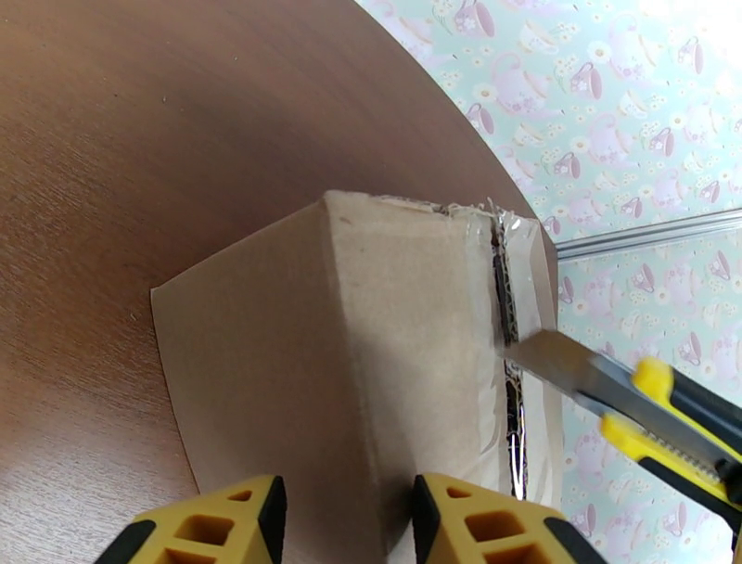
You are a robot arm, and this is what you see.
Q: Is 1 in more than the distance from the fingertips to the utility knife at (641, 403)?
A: no
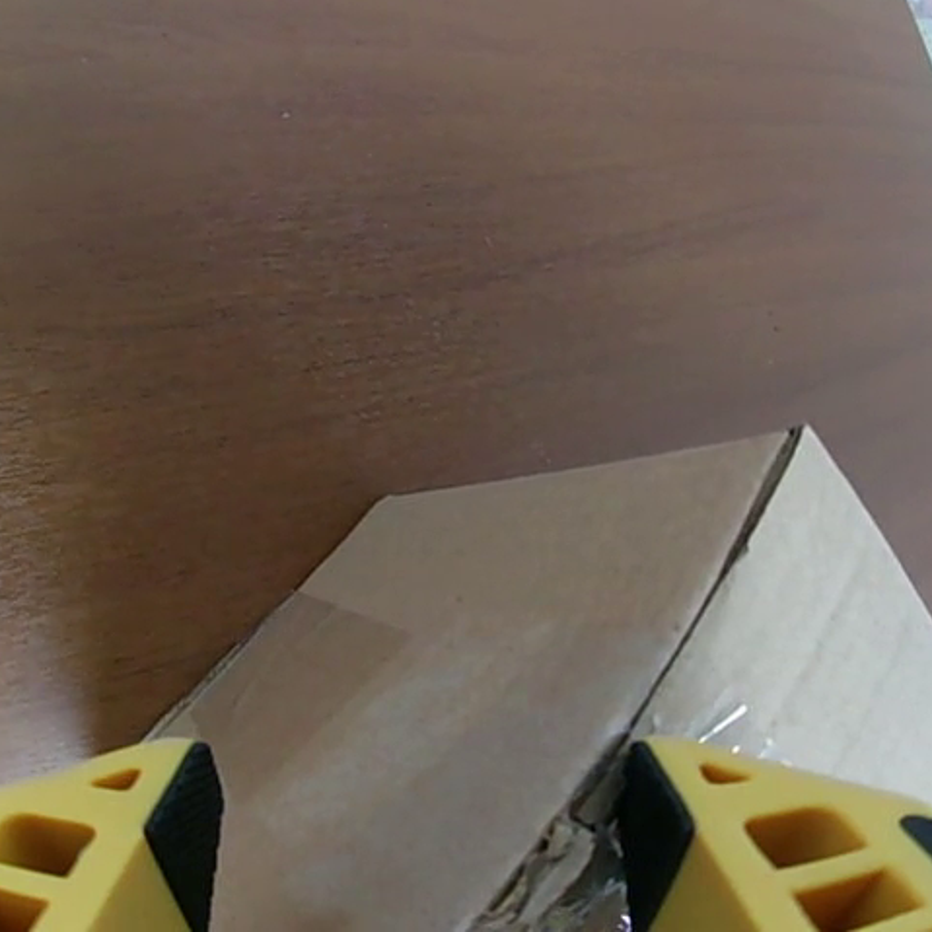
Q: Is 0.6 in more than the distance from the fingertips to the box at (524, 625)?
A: no
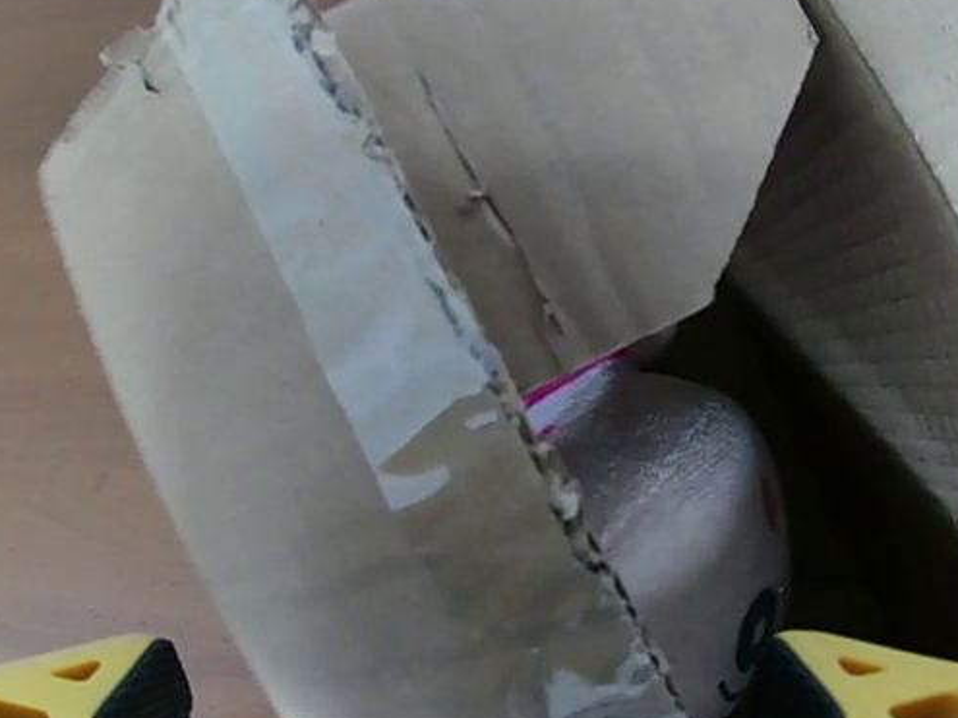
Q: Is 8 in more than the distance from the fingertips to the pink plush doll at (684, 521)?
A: yes
